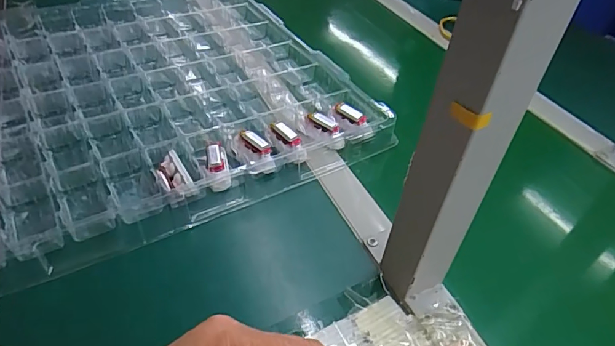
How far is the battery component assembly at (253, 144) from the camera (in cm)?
47.1
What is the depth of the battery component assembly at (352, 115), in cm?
52.0
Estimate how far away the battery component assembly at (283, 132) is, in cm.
48.5
